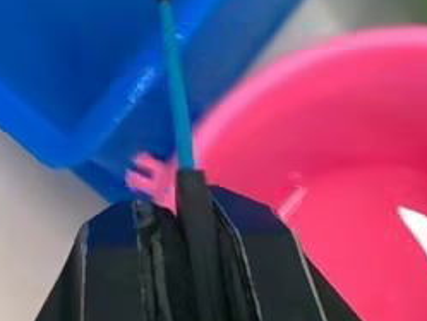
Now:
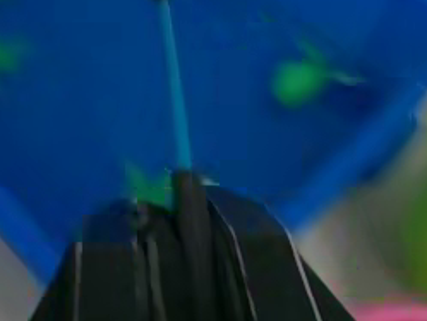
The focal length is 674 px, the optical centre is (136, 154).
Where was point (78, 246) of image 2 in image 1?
on the gripper
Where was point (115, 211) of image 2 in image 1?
on the gripper
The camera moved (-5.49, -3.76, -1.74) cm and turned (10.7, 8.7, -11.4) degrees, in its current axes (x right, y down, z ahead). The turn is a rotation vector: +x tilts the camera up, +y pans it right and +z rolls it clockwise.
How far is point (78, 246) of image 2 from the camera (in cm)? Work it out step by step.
Match in image 1: it moves with the camera, so can't triangulate
Depth by eye: about 7.2 cm
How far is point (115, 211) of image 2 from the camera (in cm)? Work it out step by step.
Match in image 1: it moves with the camera, so can't triangulate
Depth by eye: about 8.0 cm
